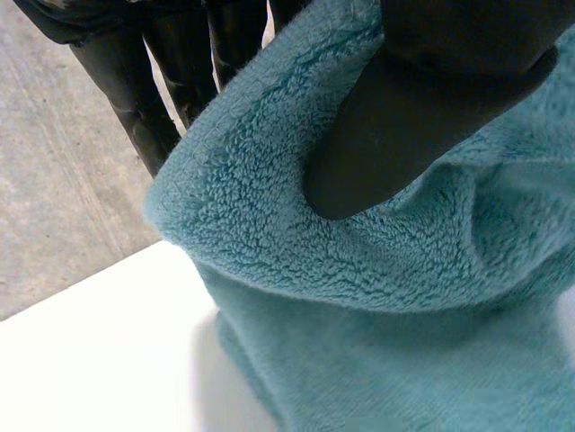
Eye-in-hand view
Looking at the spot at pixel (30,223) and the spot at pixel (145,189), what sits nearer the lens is the spot at pixel (30,223).
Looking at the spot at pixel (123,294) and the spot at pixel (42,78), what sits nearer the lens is the spot at pixel (123,294).
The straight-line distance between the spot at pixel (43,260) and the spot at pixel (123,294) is 18.7cm.
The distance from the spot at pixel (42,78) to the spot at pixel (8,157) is 12.9cm.
